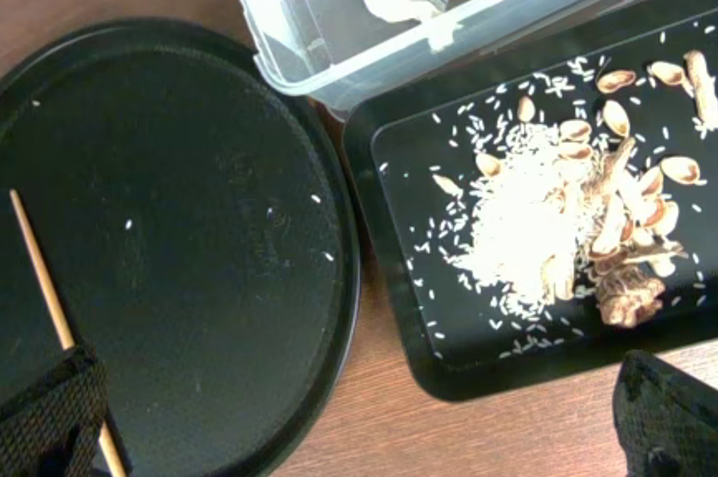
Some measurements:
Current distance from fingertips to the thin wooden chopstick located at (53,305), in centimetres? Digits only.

40.4

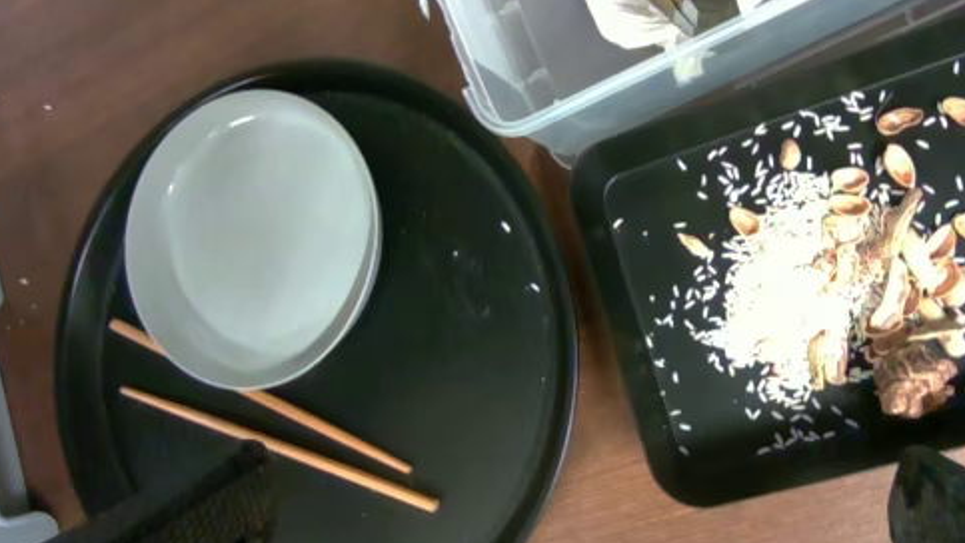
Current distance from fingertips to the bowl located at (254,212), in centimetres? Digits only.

39.5

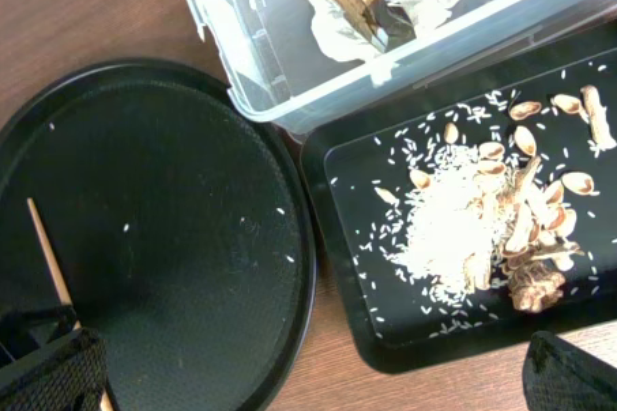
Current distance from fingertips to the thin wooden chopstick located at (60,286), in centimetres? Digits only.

40.5

